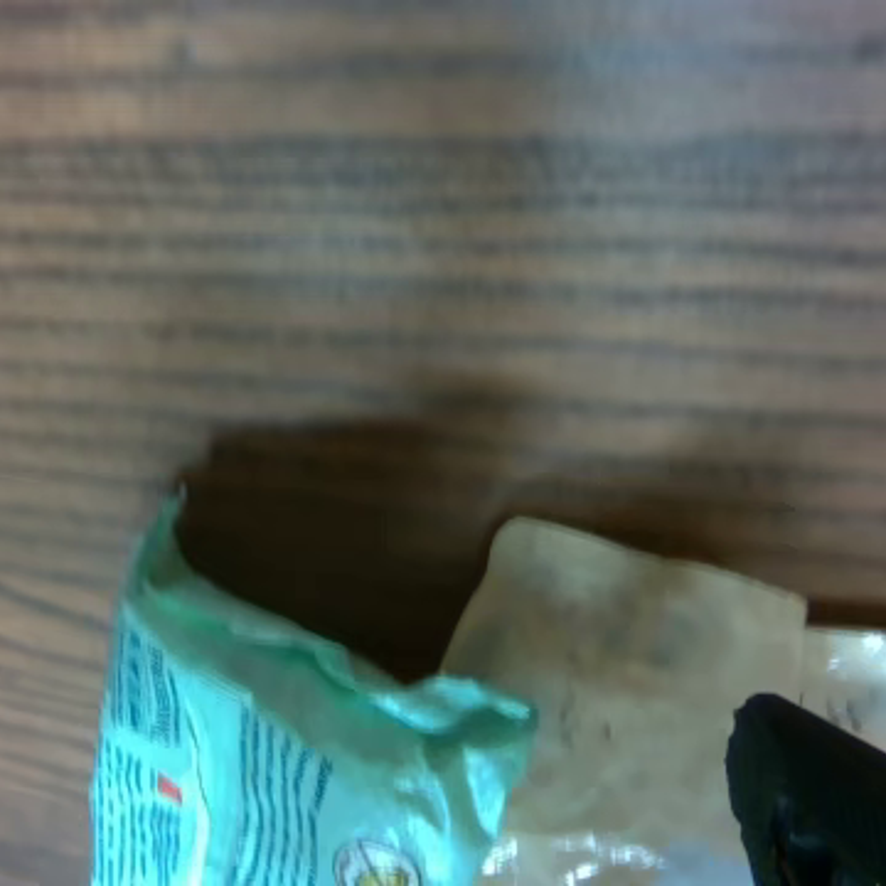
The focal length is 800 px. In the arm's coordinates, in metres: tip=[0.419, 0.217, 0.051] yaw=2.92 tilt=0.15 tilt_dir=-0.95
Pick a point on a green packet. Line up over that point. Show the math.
Green packet: at (281, 737)
Spot straight below the gripper: (362, 643)
Offset right in the image ≈ -0.010 m
Offset up in the image ≈ -0.013 m
Image right, in the arm's axes = (cos(yaw), sin(yaw)) = (cos(2.92), sin(2.92)) = (-0.976, 0.220)
Image up, in the arm's axes = (-sin(yaw), cos(yaw)) = (-0.220, -0.976)
Move = offset right × image right + offset up × image up = -0.010 × (-0.976, 0.220) + (-0.013) × (-0.220, -0.976) = (0.013, 0.010) m
Goal = tip + move = (0.419, 0.217) + (0.013, 0.010) = (0.432, 0.227) m
Distance to move = √(0.013² + 0.010²) = 0.016 m
Lined up to begin with (within 0.02 m)? 0.016 < 0.02, so yes
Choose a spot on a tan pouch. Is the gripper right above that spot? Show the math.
Tan pouch: at (626, 653)
Spot straight below the gripper: (362, 643)
Offset right in the image ≈ 0.039 m
Offset up in the image ≈ -0.006 m
Image right, in the arm's axes = (cos(yaw), sin(yaw)) = (cos(2.92), sin(2.92)) = (-0.976, 0.220)
Image up, in the arm's axes = (-sin(yaw), cos(yaw)) = (-0.220, -0.976)
Move = offset right × image right + offset up × image up = 0.039 × (-0.976, 0.220) + (-0.006) × (-0.220, -0.976) = (-0.037, 0.014) m
Goal = tip + move = (0.419, 0.217) + (-0.037, 0.014) = (0.382, 0.231) m
Distance to move = √((-0.037)² + 0.014²) = 0.040 m
Lined up (within 0.02 m)? 0.040 ≥ 0.02, so no
